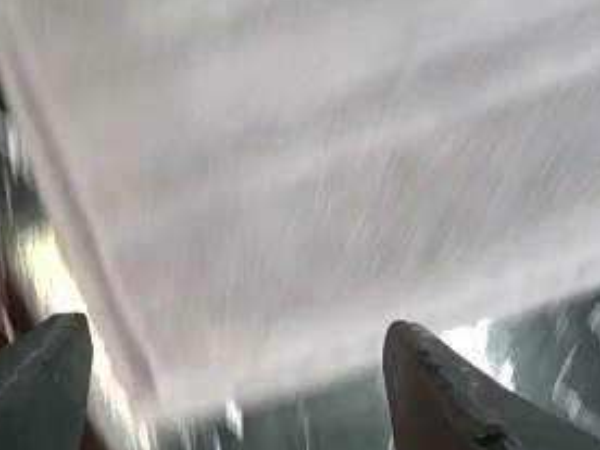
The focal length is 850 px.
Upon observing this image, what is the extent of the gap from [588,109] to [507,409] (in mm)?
236

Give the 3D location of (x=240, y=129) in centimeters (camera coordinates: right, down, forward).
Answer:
(-2.2, -3.4, 30.3)

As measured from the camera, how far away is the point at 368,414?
32.8 cm

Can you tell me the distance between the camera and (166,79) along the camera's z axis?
0.297m

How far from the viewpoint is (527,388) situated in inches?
13.14

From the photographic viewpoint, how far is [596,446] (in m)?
0.093

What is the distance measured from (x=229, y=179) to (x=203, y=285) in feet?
0.133

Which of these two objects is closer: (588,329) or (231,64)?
(231,64)

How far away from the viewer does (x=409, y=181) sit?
1.029 feet

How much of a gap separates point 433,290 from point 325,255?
0.142 ft

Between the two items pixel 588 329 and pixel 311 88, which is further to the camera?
pixel 588 329

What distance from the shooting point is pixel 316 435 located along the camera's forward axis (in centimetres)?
32.7

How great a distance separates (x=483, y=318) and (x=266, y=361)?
8.4 cm

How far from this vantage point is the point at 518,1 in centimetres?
30.8

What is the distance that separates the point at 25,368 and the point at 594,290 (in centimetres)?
26.4

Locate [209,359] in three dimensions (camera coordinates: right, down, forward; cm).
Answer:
(-3.4, 5.1, 31.7)

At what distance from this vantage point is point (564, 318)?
13.01 inches

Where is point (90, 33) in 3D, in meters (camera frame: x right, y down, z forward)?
(-0.073, -0.066, 0.291)

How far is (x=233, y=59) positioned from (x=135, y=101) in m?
0.037

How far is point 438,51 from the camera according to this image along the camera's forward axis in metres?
0.307
